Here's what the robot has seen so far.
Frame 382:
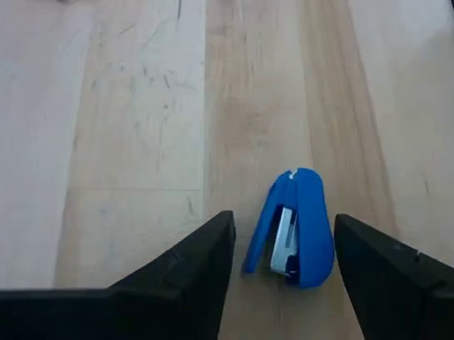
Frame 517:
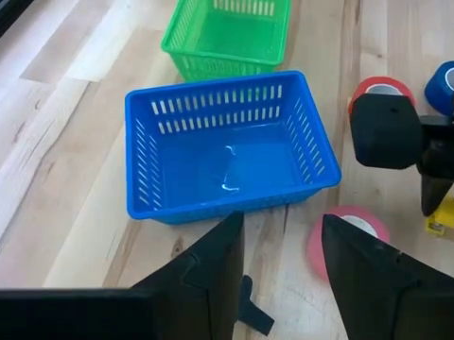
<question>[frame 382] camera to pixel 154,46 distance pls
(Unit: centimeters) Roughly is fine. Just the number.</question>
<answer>13</answer>
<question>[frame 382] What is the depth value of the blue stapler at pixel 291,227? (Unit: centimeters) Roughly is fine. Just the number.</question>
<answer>10</answer>
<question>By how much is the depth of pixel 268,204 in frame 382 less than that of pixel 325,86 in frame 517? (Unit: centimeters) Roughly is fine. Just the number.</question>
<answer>23</answer>
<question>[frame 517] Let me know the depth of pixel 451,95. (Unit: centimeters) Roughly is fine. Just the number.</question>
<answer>30</answer>
